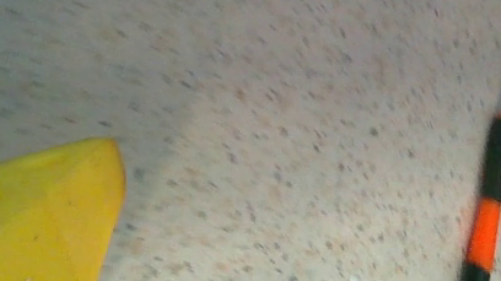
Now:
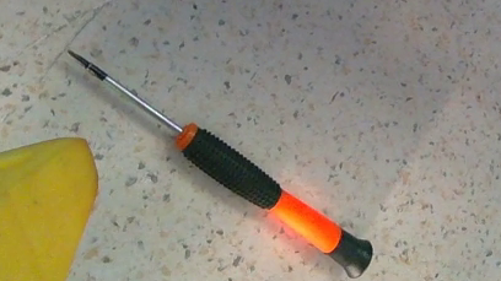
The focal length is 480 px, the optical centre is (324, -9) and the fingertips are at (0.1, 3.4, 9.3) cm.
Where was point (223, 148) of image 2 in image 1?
out of view
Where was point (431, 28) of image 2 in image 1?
[140, 28]
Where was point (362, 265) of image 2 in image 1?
out of view
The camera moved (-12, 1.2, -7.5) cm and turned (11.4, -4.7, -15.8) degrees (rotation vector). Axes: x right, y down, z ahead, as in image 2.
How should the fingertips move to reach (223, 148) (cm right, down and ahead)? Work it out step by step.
Same point in image 1: out of view, so can't triangulate
Estimated depth ≈ 18.3 cm
Right of the camera = (x − centre x) × depth / focal length = (223 − 324) × 18.3 / 480 = -3.9 cm
Down from the camera = (y − centre y) × depth / focal length = (148 − (-9)) × 18.3 / 480 = 6.0 cm
Offset = (right, down, depth) − fingertips = (-3.9, 6.0, 18.3) − (0.1, 3.4, 9.3) = (-4.0, 2.6, 9.0) cm
Would closing now pinch that exact spot? no
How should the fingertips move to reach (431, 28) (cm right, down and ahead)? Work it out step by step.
Same point in image 1: (140, 28)
Lens distortion: small
With the camera's turn undone = (140, 28) rotated by (-11.4, 4.7, 15.8) degrees = (163, 76)
Shift in x = 163 − 431 = -268 px
Pixels from centre = 163 − 324 = -161 px
Depth = (focal length × move right − pixels from centre × move ahead) / shift = (480 × (-12) − (-161) × (-7.5)) / (-268) = (-5760 − 1207.5) / (-268) = -6967.5 / (-268) = 26.0 cm
Right of the camera = (x − centre x) × depth / focal length = (431 − 324) × 26.0 / 480 = 5.8 cm
Down from the camera = (y − centre y) × depth / focal length = (28 − (-9)) × 26.0 / 480 = 2.0 cm
Offset = (right, down, depth) − fingertips = (5.8, 2.0, 26.0) − (0.1, 3.4, 9.3) = (5.7, -1.4, 16.7) cm
Would closing now pinch that exact spot? no
